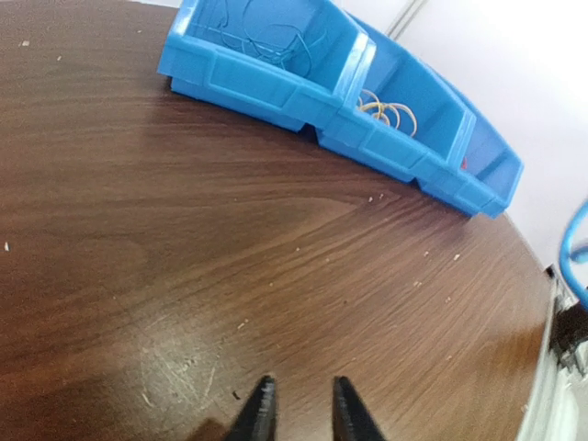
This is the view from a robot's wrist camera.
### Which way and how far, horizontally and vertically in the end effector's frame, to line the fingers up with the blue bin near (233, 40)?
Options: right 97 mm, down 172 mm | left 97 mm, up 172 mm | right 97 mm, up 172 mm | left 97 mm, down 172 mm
left 97 mm, up 172 mm

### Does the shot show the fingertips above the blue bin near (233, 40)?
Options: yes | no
no

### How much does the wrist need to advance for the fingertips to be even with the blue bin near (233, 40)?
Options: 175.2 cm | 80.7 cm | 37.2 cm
37.2 cm

